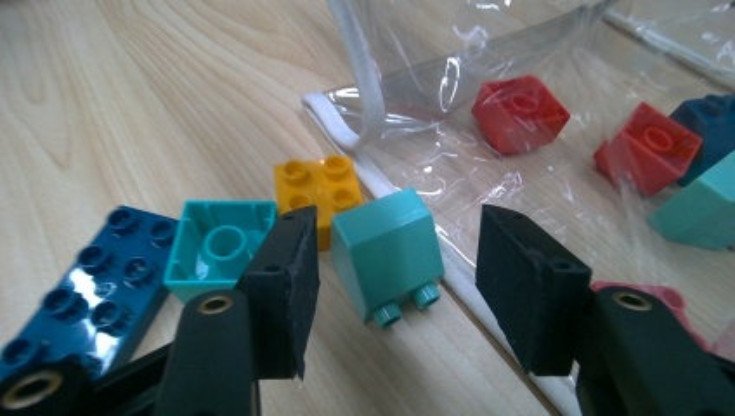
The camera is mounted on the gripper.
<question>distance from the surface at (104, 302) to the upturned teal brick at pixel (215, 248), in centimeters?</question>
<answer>3.7 centimeters</answer>
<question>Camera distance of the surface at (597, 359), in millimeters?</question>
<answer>65 millimeters</answer>
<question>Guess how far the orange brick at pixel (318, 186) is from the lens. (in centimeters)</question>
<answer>14.5 centimeters</answer>
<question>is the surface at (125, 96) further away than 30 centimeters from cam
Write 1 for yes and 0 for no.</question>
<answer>0</answer>
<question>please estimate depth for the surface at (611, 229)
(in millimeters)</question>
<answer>169 millimeters</answer>
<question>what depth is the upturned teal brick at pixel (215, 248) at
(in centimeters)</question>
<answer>12.8 centimeters</answer>
